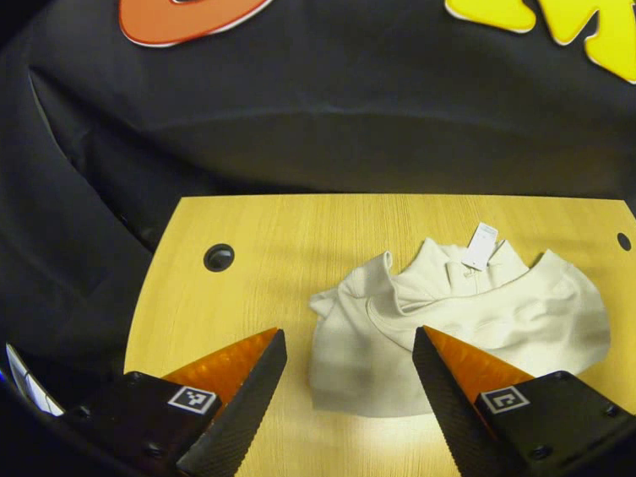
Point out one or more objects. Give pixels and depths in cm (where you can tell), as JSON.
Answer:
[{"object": "cream-white garment", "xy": [459, 321], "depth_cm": 31.0}, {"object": "wooden table", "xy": [256, 253]}]

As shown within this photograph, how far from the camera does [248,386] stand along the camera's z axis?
3.68 inches

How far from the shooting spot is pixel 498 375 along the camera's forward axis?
81 mm

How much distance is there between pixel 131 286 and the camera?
732 mm

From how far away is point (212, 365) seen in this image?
0.342 feet

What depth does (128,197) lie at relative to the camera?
61.0cm

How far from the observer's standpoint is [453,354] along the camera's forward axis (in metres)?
0.10

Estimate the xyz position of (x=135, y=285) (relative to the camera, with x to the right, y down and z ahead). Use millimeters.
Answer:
(-619, 185, 746)

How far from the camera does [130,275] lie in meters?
0.72

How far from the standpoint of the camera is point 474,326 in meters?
0.30

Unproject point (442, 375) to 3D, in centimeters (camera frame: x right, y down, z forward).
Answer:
(5.2, 7.0, 9.6)

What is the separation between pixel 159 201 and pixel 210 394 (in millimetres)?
775

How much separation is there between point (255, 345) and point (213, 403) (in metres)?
0.06
